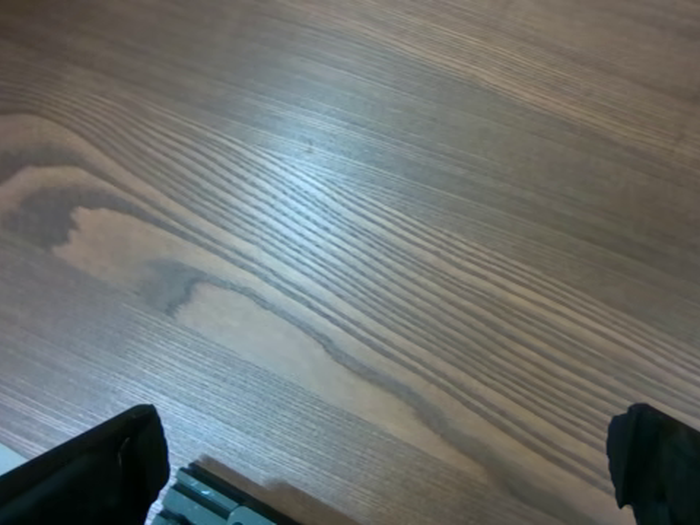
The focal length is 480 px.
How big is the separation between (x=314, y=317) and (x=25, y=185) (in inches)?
11.24

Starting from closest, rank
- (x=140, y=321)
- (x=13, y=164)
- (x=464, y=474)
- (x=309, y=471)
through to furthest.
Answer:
(x=464, y=474) < (x=309, y=471) < (x=140, y=321) < (x=13, y=164)

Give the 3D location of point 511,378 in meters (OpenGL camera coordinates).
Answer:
(0.115, -0.083, -0.328)

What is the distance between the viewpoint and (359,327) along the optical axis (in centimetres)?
35.6

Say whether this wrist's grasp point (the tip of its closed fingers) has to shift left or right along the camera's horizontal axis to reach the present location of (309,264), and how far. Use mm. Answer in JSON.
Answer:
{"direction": "left", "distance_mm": 38}

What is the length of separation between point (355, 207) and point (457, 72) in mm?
139

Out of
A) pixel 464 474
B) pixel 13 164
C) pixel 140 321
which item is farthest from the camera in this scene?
pixel 13 164

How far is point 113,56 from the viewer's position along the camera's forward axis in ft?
1.458

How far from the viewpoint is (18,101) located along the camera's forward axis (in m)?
0.455

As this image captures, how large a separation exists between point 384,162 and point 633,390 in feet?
0.812

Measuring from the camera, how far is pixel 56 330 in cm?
40.5

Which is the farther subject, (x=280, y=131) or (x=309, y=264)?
(x=280, y=131)

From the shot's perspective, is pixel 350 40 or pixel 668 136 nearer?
pixel 668 136

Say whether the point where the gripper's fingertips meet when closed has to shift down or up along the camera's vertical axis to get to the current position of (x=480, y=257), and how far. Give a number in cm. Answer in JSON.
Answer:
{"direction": "up", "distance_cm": 3.8}

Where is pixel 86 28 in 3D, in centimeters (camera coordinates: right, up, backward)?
(-24.0, 21.5, -45.6)

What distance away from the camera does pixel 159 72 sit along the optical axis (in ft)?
1.417

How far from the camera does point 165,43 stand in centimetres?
43.6

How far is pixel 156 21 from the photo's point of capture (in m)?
0.443

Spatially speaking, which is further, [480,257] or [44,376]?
[44,376]

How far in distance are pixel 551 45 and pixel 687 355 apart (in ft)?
0.845

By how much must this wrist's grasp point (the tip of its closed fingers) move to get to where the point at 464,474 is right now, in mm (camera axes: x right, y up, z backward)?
(72, -114, -228)

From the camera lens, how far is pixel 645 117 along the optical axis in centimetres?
34.2

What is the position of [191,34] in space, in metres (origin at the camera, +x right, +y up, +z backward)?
(-0.139, 0.203, -0.433)

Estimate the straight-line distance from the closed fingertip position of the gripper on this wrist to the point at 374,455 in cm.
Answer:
26.4

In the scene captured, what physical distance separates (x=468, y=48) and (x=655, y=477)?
37.1 centimetres

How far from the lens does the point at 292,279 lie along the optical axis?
1.224ft

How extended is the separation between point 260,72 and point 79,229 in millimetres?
202
